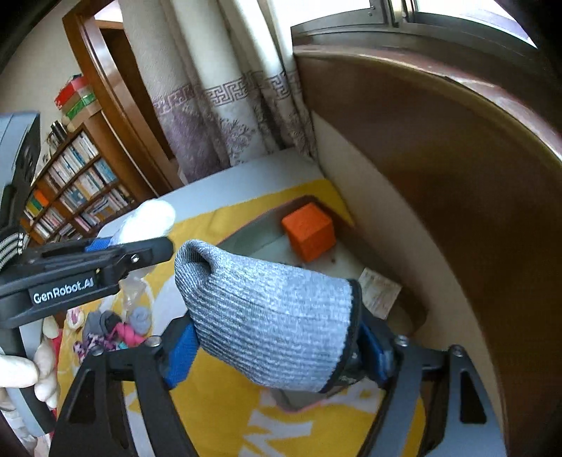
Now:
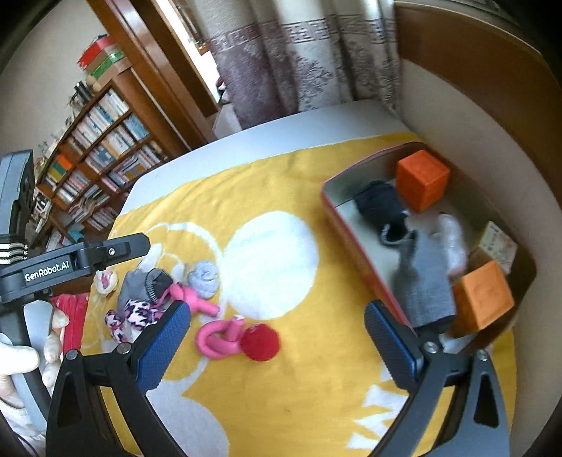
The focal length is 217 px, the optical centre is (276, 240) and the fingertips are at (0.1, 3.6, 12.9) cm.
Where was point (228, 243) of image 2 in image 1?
[160, 290]
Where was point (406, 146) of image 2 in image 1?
[295, 201]
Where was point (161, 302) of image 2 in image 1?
[111, 336]
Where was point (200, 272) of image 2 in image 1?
[135, 315]
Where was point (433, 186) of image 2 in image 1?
[315, 237]
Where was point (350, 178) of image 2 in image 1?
[252, 233]
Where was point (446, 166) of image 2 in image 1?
[329, 217]
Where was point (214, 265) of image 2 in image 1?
[147, 309]
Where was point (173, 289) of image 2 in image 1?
[119, 327]
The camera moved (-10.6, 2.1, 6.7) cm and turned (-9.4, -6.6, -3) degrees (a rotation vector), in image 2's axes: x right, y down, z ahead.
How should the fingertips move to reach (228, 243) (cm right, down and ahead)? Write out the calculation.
In image 1: (160, 290)
Lens distortion: too large to triangulate
Estimated depth: about 31.9 cm
Right of the camera = (x - centre x) * depth / focal length = (228 - 276) * 31.9 / 217 = -7.1 cm
Down from the camera = (y - centre y) * depth / focal length = (243 - 240) * 31.9 / 217 = 0.4 cm
Offset = (right, down, depth) - fingertips = (-7.1, 0.4, 31.9) - (0.1, 3.6, 12.9) = (-7.2, -3.2, 19.0) cm
Is that point where the fingertips would close? no
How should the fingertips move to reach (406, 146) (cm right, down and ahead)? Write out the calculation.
In image 1: (295, 201)
Lens distortion: too large to triangulate
Estimated depth: about 23.4 cm
Right of the camera: about 17.5 cm
Down from the camera: about -12.7 cm
Offset = (right, down, depth) - fingertips = (17.5, -12.7, 23.4) - (0.1, 3.6, 12.9) = (17.4, -16.3, 10.5) cm
Is that point where the fingertips would close? no
